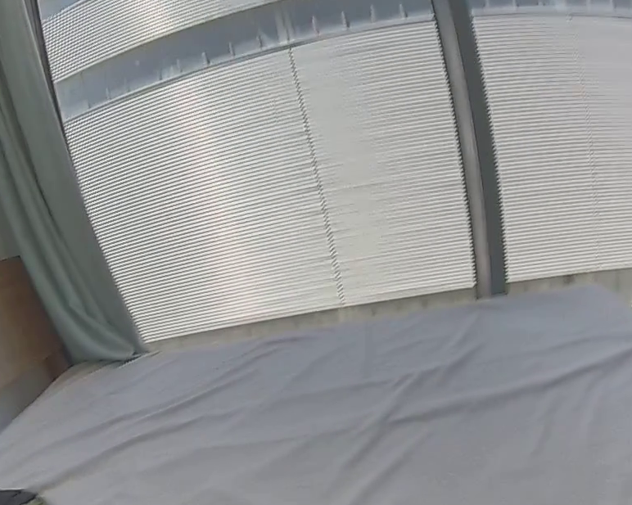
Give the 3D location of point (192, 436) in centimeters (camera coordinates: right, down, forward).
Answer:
(-25.9, 37.3, 79.8)

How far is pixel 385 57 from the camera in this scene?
1427 mm

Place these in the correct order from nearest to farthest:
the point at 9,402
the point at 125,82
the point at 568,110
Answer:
the point at 9,402
the point at 568,110
the point at 125,82

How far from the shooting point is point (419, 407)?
2.468ft

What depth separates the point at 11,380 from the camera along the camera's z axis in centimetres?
117.2

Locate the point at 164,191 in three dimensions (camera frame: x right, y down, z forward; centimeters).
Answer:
(-53.0, -22.9, 148.1)

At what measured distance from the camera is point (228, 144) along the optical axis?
146.5 centimetres

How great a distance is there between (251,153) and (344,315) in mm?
648

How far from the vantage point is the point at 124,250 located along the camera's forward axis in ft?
4.912

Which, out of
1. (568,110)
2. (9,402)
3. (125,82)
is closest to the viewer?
(9,402)

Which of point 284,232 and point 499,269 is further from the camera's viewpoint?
point 284,232

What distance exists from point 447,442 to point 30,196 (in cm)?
147.4

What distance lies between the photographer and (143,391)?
3.600ft

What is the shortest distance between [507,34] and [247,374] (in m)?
1.322

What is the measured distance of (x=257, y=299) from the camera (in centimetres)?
152.2

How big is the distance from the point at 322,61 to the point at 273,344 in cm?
95.0

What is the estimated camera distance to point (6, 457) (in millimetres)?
815

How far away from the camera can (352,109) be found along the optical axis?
1.451 m

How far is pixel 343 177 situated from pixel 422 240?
34.7 centimetres

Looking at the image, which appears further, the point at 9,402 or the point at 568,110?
the point at 568,110

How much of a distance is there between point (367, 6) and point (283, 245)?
0.870 meters

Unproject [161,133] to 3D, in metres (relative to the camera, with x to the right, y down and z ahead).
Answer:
(-0.527, -0.431, 1.458)

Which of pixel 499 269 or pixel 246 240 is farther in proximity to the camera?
pixel 246 240
